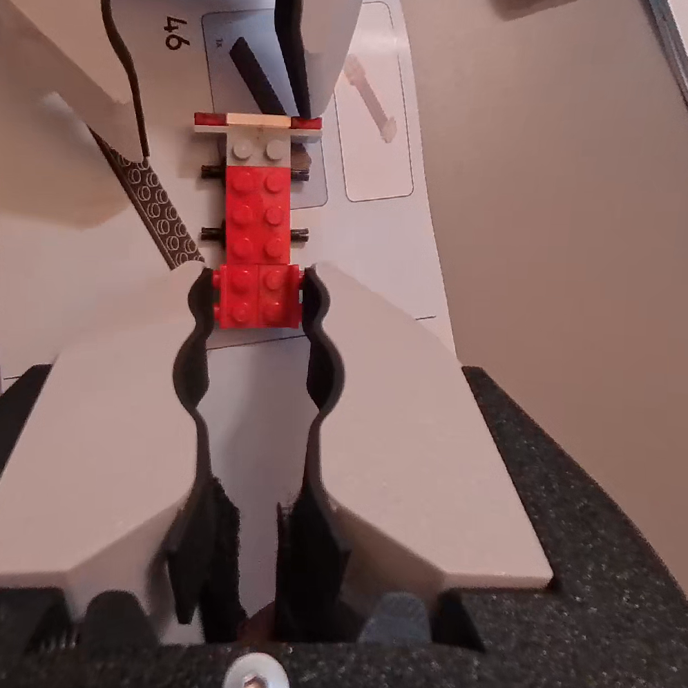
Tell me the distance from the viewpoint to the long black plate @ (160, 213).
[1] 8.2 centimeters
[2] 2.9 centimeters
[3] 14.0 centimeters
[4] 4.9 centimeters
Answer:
[3] 14.0 centimeters
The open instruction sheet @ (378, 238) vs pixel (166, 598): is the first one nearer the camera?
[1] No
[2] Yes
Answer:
[1] No
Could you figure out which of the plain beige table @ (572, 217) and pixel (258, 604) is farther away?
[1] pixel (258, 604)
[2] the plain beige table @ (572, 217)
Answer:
[2] the plain beige table @ (572, 217)
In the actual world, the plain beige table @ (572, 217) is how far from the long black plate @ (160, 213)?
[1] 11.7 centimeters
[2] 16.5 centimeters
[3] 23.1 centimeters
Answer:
[1] 11.7 centimeters
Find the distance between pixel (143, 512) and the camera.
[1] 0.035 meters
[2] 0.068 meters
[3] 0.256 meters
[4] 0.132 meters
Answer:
[2] 0.068 meters
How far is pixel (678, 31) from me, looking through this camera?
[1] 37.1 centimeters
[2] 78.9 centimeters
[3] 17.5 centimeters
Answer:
[3] 17.5 centimeters
